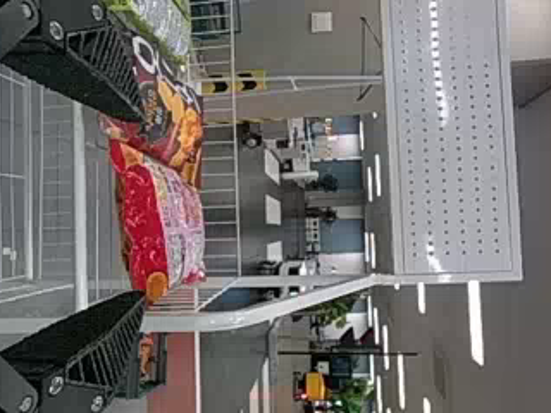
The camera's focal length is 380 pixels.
(1) Which has the lower depth value, the point at [470, 69] or the point at [128, 234]? Tell me briefly.
Solution: Closer: the point at [128, 234]
(2) the camera and the point at [133, 229] more than 30 inches apart? Write 1 for yes and 0 for no.
Solution: 0
(3) The point at [410, 164] — depth? Tell me briefly.
Solution: 23.1 inches from the camera.
(4) Estimate depth: the point at [436, 183]. Tell me briefly.
Solution: The depth is 22.9 inches.
(5) what is distance of the point at [458, 197] to the camera
Tell me briefly.
Solution: It's 22.7 inches away.
(6) How far is the point at [479, 119] from me, looking through this camera? Tell me briefly.
Solution: The depth is 22.5 inches.
